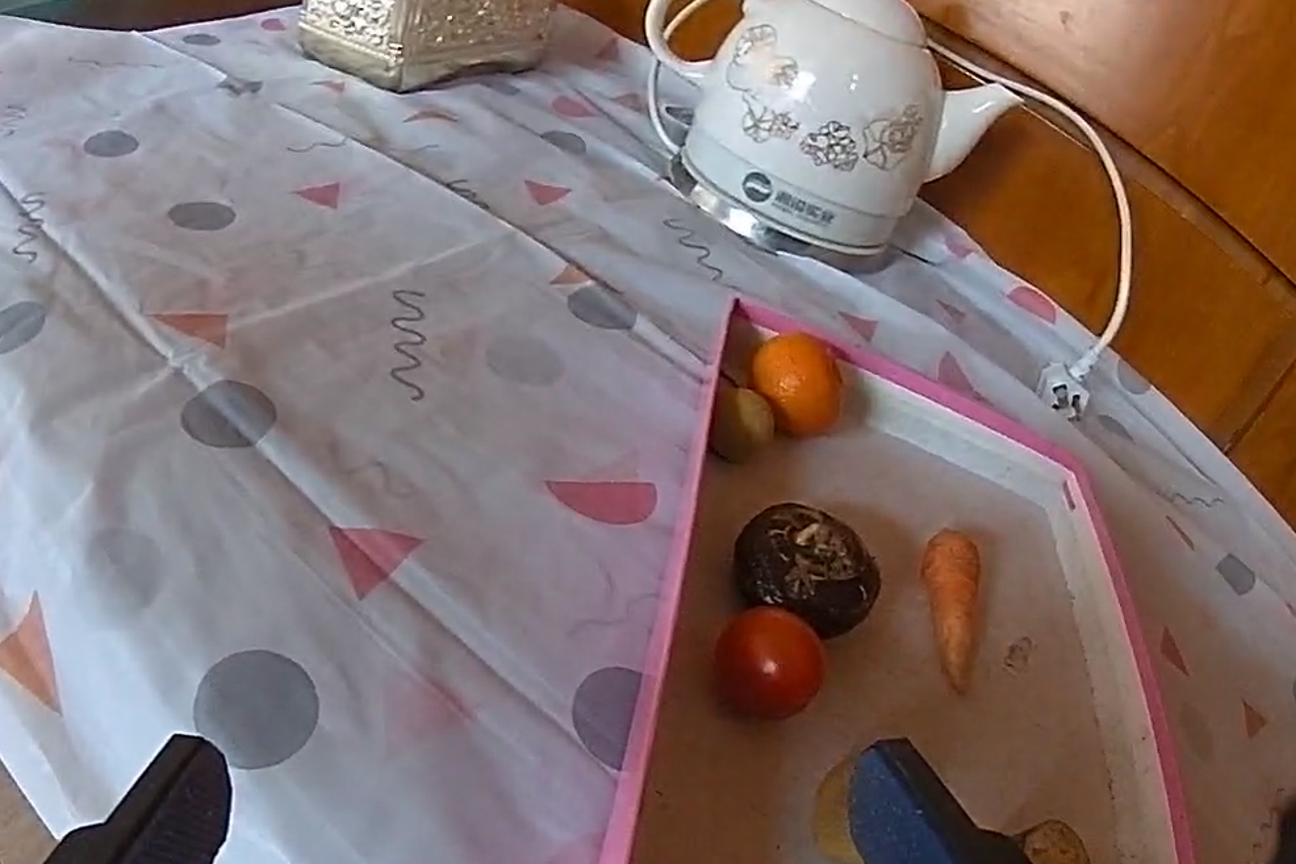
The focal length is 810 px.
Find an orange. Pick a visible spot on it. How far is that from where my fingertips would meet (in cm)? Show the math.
Where the fingertips would meet: pixel (535, 723), depth: about 13.1 cm
Orange: pixel (795, 371), depth: about 28.5 cm
Forward = object depth - fingertip depth = 28.5 - 13.1 = 15.4 cm
Right of the fingertips: about 9.6 cm
Down from the fingertips: about -8.7 cm
Distance = sqrt(forward^2 + right^2 + down^2) = sqrt(15.4^2 + 9.6^2 + (-8.7)^2) = 20.1 cm
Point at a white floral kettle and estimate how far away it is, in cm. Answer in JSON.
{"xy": [824, 121], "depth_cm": 38.6}
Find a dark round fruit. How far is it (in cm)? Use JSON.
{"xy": [803, 560], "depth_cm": 22.3}
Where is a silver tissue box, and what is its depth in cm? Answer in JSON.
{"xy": [401, 8], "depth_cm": 44.3}
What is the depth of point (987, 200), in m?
0.480
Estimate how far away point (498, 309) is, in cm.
32.2
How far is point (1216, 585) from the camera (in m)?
0.331
